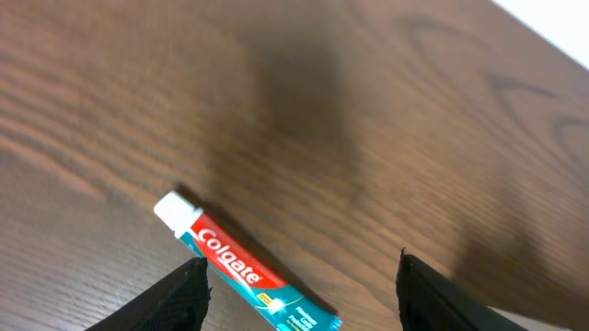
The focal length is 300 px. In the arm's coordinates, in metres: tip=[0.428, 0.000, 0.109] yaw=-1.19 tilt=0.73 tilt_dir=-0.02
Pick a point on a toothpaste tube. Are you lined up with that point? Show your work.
Toothpaste tube: pixel (245, 267)
Where the gripper would land if it went straight down: (243, 250)
Error right in the picture ≈ 0.001 m
Error up in the picture ≈ -0.010 m
Picture right, in the arm's axes = (cos(yaw), sin(yaw)) = (cos(-1.19), sin(-1.19)) = (0.372, -0.928)
Picture up, in the arm's axes = (-sin(yaw), cos(yaw)) = (0.928, 0.372)
Move = error right × picture right + error up × picture up = 0.001 × (0.372, -0.928) + (-0.010) × (0.928, 0.372) = (-0.009, -0.005) m
Goal = tip + move = (0.428, 0.000) + (-0.009, -0.005) = (0.419, -0.005) m
Distance to move = √((-0.009)² + (-0.005)²) = 0.010 m
Lined up (within 0.02 m)? 0.010 < 0.02, so yes
